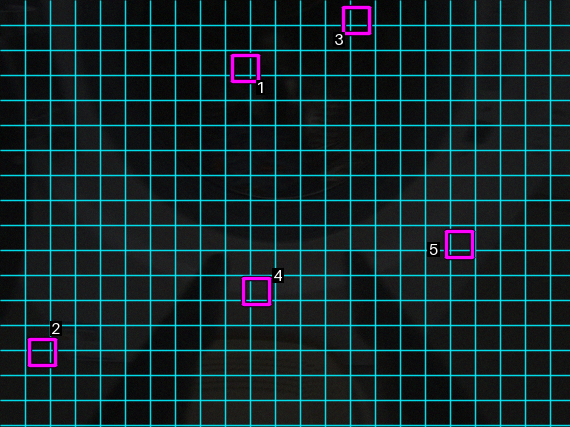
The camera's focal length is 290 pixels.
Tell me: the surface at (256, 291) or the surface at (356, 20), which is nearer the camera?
the surface at (256, 291)
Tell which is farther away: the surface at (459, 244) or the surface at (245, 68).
the surface at (245, 68)
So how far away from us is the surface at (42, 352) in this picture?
0.481 m
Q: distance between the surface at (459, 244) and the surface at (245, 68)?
0.446 m
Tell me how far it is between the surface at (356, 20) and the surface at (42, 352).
0.765 m
